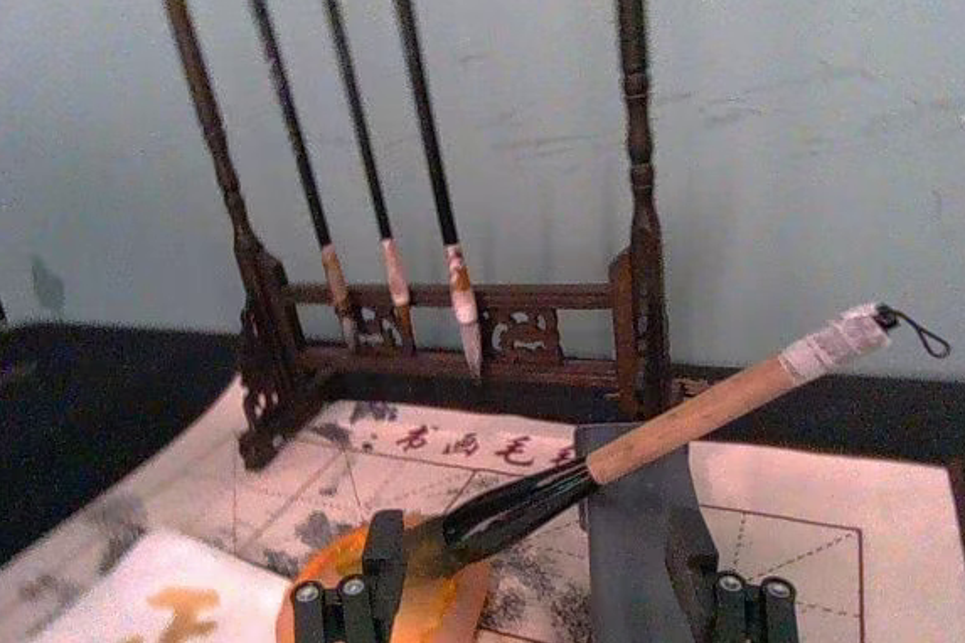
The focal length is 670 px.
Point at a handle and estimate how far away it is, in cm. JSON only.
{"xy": [853, 335], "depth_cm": 20.8}
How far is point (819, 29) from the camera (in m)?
0.348
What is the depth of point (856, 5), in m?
0.337
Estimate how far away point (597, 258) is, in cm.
46.3
